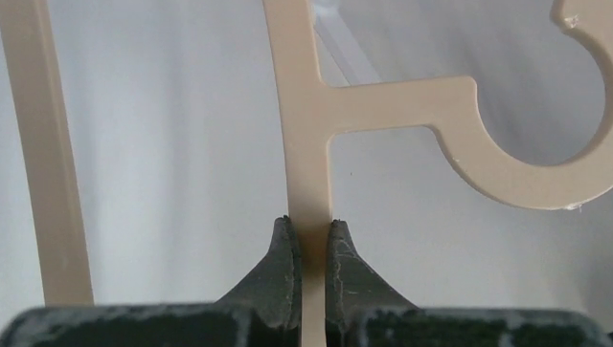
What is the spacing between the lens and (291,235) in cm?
12.6

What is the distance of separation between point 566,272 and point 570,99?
305mm

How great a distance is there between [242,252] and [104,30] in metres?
0.27

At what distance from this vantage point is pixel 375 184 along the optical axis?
0.45m

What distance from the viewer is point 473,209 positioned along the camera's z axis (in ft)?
1.58

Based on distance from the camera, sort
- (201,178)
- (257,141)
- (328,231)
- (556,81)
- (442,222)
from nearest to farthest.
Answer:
(328,231) < (201,178) < (257,141) < (442,222) < (556,81)

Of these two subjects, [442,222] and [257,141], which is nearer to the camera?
[257,141]

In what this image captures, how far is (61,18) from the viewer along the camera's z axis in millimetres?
418

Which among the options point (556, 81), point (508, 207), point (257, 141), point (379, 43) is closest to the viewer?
point (257, 141)

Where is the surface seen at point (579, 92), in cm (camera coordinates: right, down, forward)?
(45.3, -13.5, 66.1)

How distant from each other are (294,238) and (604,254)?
1.864 feet

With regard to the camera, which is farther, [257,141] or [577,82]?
[577,82]

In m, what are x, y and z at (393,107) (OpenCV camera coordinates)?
(0.029, -0.022, 0.136)

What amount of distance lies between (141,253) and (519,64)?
60.4 centimetres

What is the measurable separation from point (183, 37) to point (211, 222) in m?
0.21

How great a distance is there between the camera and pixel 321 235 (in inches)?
4.88

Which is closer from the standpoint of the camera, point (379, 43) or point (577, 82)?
point (379, 43)

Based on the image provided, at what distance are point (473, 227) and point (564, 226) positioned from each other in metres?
0.15

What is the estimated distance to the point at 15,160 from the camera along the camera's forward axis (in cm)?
35.0

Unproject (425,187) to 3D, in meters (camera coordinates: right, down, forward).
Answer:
(0.138, 0.017, 0.470)

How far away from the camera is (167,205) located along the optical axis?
14.66 inches

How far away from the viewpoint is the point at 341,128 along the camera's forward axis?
0.448 ft

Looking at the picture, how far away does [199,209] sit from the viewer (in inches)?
14.93
